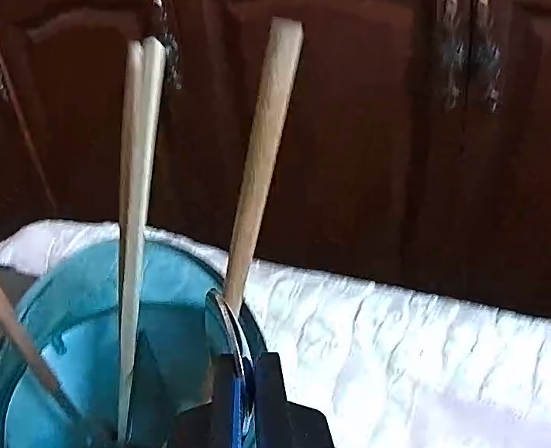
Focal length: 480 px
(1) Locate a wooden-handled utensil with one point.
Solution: (x=263, y=156)
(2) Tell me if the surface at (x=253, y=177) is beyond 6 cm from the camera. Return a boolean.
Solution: True
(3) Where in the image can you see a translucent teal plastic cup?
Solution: (x=92, y=366)
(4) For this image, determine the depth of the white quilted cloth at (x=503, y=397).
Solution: 23.4 cm.
